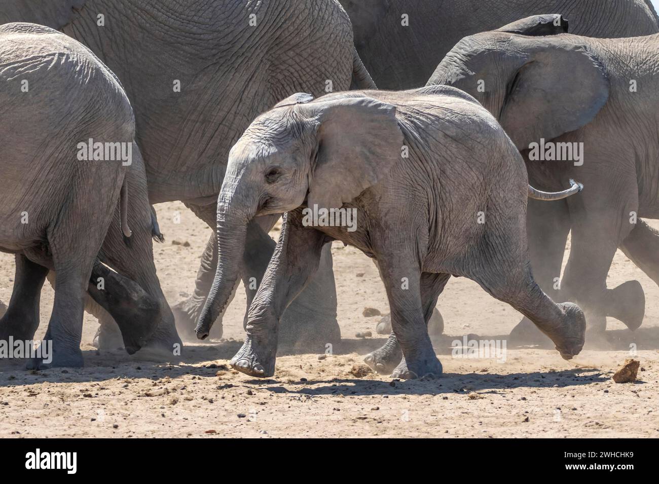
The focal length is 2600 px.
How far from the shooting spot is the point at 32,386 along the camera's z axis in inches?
488

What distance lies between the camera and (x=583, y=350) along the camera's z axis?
16.4 meters

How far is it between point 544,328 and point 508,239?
25.5 inches

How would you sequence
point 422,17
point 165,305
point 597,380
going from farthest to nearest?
point 422,17, point 165,305, point 597,380

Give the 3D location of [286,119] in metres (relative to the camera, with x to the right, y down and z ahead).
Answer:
(-0.21, -0.60, 12.74)

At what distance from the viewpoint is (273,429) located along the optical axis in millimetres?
10758

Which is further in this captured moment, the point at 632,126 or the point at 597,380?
the point at 632,126

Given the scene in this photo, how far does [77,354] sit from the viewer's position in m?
14.0

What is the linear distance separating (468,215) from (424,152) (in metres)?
0.58

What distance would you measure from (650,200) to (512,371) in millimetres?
4082

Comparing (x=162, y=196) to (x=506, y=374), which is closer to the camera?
(x=506, y=374)

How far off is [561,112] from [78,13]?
331cm

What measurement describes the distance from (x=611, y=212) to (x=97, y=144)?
463 centimetres

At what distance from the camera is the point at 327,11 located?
17.3 m

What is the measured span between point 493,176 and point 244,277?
3921mm

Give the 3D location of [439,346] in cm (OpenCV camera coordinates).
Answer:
(74, 70, 1741)

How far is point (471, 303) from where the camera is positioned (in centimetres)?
2120

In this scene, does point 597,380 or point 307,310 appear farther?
point 307,310

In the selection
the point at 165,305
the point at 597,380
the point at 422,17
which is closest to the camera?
the point at 597,380

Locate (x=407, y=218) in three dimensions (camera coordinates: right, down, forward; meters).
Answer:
(0.39, -0.12, 13.16)

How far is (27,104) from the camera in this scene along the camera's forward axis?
13.3 metres

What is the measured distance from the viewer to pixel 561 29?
18.5 meters

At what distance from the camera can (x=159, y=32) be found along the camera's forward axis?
1666cm
